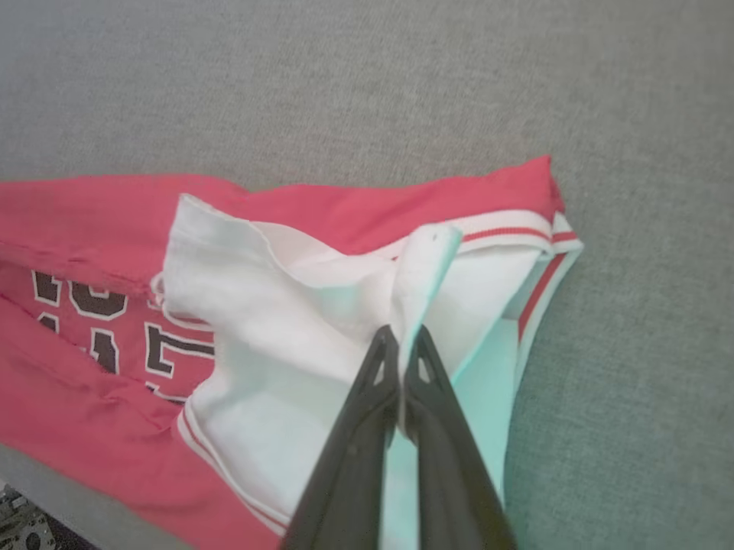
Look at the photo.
Input: Estimate the distance from the camera to pixel (137,51).
1. 27.1 centimeters 2. 46.0 centimeters
Output: 1. 27.1 centimeters
Input: Pixel (16,30): less than 15 centimeters from camera?
1. No 2. Yes
Output: 1. No
Input: Checking: how far is pixel (93,132) from my camera right now?
1. 13.2 centimeters 2. 6.7 centimeters 3. 25.9 centimeters
Output: 3. 25.9 centimeters
Input: How far back from the lens is pixel (602,380)?
1. 25.9 centimeters 2. 7.5 centimeters 3. 14.0 centimeters
Output: 3. 14.0 centimeters
Input: Range to pixel (405,130)?
1. 19.1 centimeters 2. 57.3 centimeters 3. 33.1 centimeters
Output: 1. 19.1 centimeters
Input: If you measured straight from pixel (16,30) to pixel (93,132) with a ruler, what would you get?
1. 19.1 centimeters 2. 28.2 centimeters
Output: 1. 19.1 centimeters
Input: Please report the distance between the lens and pixel (493,81).
1. 9.4 centimeters 2. 18.7 centimeters 3. 37.1 centimeters
Output: 2. 18.7 centimeters
